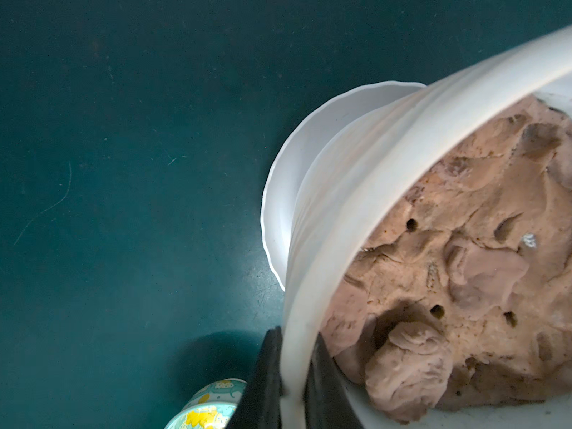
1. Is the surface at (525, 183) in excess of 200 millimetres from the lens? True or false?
false
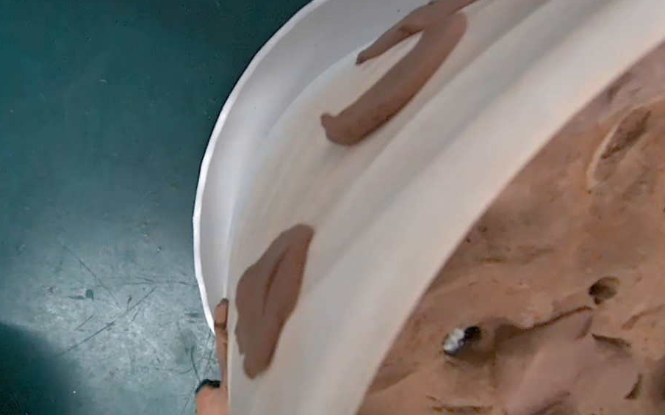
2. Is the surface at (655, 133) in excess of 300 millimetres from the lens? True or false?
false
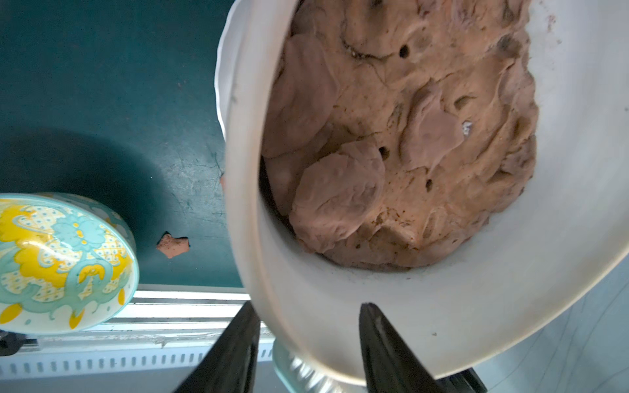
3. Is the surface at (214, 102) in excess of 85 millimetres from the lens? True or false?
true
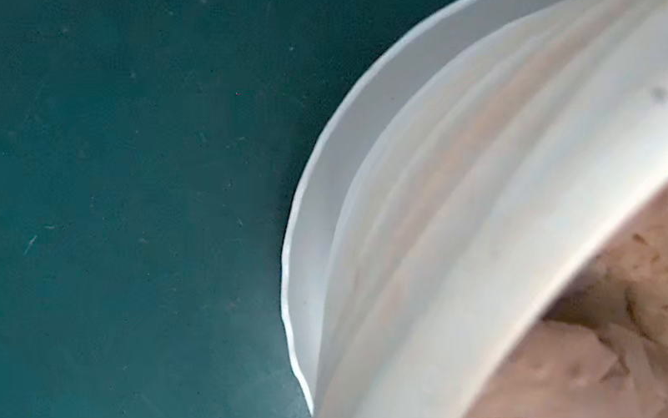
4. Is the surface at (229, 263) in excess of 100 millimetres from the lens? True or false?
true
